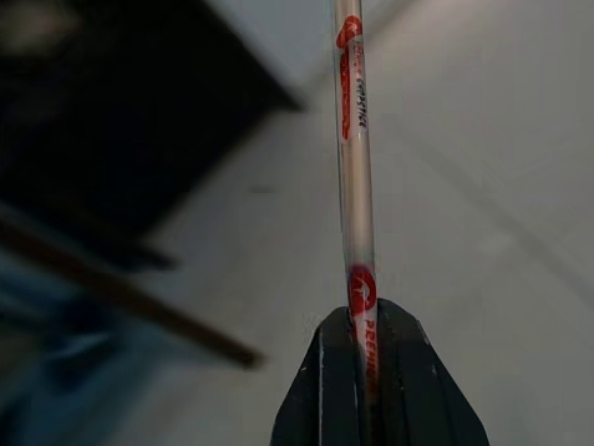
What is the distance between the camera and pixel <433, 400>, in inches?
2.8
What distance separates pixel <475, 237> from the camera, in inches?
36.6
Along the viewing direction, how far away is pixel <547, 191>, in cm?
89.1
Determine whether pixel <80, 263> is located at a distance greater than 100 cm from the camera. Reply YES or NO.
NO.
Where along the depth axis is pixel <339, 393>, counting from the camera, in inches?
3.0
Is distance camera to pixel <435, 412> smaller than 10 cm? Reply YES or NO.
YES.
